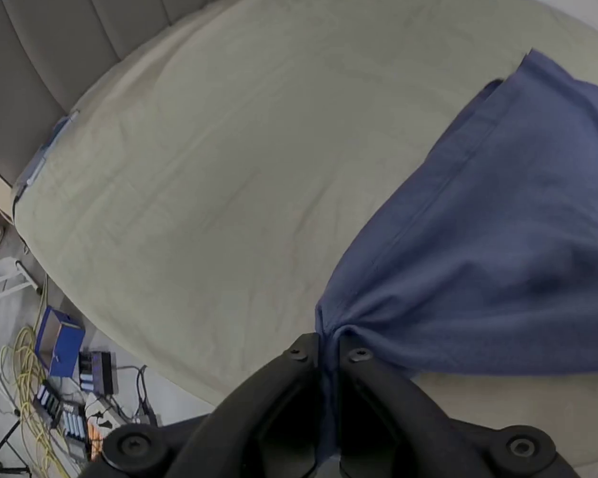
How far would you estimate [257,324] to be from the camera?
139mm

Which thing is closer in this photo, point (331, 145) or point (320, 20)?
point (331, 145)

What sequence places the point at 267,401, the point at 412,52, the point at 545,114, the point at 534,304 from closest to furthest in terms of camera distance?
the point at 267,401 < the point at 534,304 < the point at 545,114 < the point at 412,52

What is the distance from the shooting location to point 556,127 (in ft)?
0.535

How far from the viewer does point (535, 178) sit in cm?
14.9

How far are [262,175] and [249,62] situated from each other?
0.183 meters

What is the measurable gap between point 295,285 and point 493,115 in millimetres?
216

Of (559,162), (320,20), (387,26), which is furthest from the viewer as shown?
(320,20)

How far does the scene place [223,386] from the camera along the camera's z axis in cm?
12.7

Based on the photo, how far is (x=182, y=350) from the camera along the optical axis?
0.138m

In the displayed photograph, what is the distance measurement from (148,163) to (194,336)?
158 mm

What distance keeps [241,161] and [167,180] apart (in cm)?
6.5

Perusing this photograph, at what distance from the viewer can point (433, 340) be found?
0.395ft

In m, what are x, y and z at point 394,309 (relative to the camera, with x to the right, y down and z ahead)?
(0.046, 0.035, 0.125)

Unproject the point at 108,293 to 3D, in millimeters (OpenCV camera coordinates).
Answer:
(-137, 40, 162)

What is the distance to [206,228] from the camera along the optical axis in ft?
0.560

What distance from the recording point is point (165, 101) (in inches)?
10.21

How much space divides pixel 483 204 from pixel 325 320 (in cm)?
12.5

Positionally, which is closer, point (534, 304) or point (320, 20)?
point (534, 304)

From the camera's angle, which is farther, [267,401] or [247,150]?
[247,150]

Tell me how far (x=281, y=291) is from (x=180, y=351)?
70 millimetres

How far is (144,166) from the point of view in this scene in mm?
212

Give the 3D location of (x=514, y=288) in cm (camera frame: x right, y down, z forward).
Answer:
(12.3, 3.2, 12.1)
